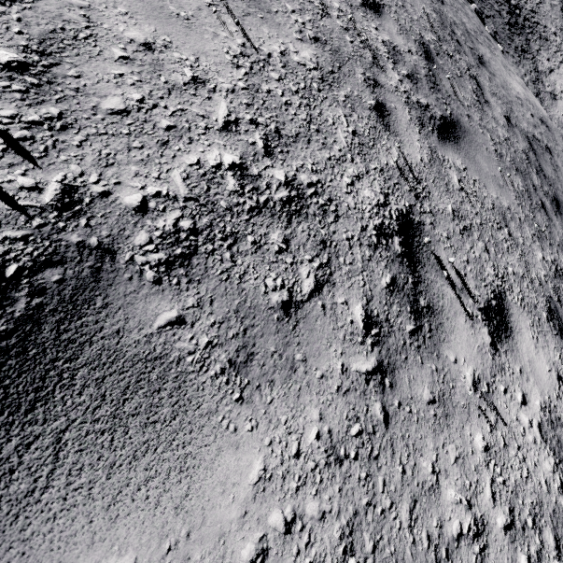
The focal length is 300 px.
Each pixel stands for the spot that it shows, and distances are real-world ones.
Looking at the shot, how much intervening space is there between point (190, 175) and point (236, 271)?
486mm

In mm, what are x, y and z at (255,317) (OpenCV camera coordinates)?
(-111, 154, 1258)

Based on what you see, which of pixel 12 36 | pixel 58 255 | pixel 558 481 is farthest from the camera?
pixel 558 481

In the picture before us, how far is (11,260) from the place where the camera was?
88cm

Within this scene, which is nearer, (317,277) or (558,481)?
(317,277)

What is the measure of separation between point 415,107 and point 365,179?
183 cm

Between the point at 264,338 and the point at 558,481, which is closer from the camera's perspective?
the point at 264,338

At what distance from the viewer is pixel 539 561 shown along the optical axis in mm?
1593

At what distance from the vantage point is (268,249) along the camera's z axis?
1.43 meters

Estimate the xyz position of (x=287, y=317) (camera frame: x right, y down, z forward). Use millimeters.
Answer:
(24, 165, 1345)

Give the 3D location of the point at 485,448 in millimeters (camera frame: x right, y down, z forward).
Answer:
(1170, 964, 1744)

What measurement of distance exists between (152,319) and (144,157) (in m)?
0.70

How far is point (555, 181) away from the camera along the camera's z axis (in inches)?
270

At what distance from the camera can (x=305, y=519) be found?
107 centimetres

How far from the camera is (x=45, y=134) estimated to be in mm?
1066

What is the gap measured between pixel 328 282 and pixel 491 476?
4.66ft

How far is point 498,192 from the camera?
371 cm

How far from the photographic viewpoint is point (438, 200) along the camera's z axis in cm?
266

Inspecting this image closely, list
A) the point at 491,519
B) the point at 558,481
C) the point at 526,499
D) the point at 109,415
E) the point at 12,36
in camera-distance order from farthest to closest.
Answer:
1. the point at 558,481
2. the point at 526,499
3. the point at 491,519
4. the point at 12,36
5. the point at 109,415

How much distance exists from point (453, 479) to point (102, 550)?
5.16 ft

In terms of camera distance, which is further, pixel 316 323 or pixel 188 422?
pixel 316 323

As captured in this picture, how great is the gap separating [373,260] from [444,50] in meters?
5.66

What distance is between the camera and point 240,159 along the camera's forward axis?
5.08 ft
